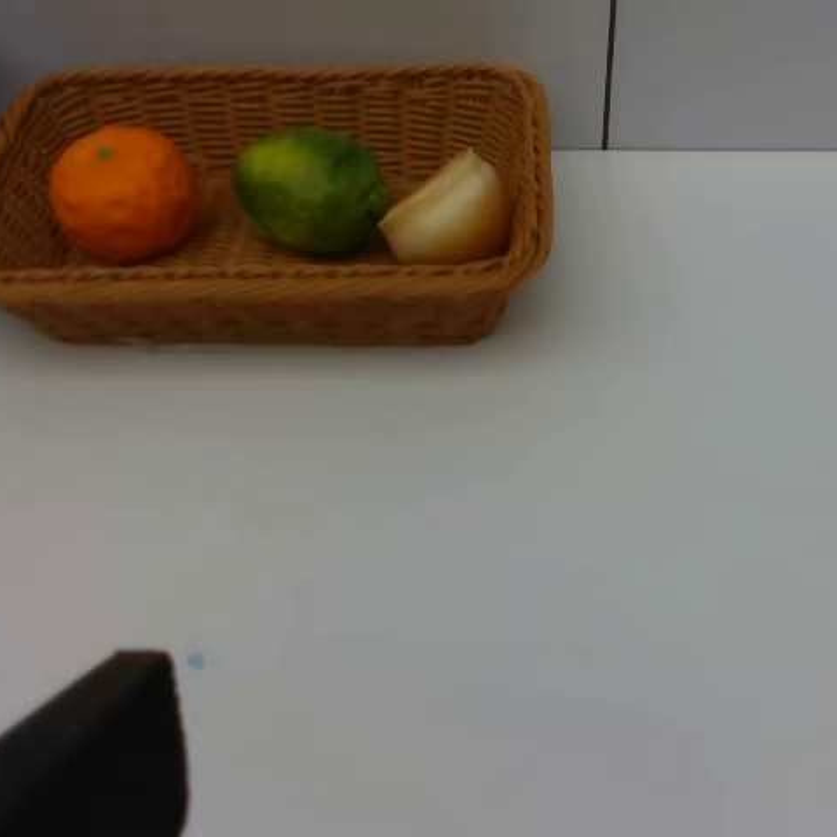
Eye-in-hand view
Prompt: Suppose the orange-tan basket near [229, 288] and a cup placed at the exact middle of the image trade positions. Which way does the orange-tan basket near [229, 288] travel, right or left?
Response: right

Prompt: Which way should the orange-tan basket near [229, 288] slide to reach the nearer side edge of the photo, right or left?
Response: left

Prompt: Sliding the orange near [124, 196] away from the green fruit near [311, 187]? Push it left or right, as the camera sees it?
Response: left

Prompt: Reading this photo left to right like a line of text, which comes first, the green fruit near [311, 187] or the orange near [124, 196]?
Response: the orange

